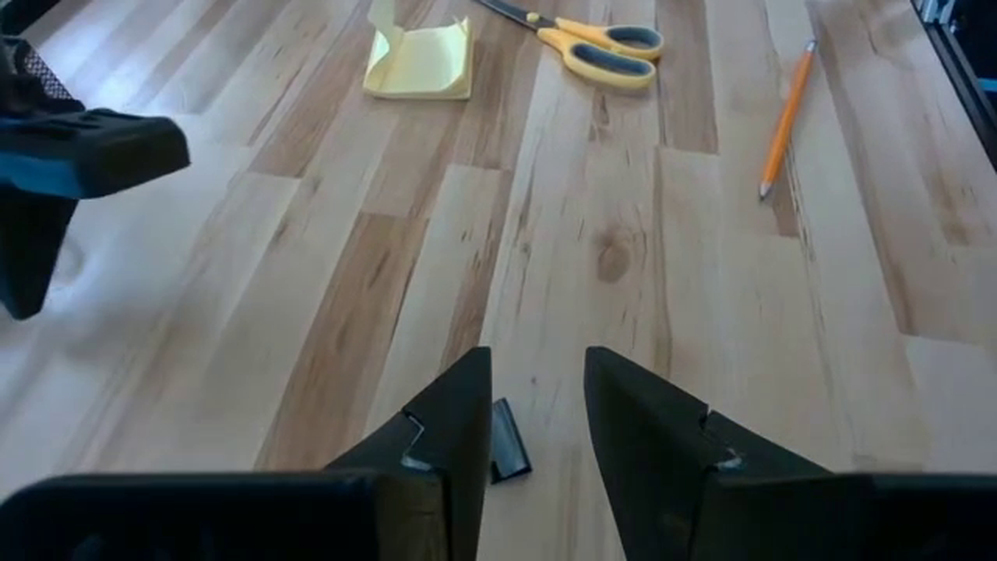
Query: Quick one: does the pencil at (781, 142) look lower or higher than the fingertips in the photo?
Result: Higher.
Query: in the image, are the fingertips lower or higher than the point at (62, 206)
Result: Lower.
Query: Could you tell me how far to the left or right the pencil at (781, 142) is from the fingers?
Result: 7.2 inches to the right.
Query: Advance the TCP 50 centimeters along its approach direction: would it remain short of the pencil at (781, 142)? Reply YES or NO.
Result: NO.
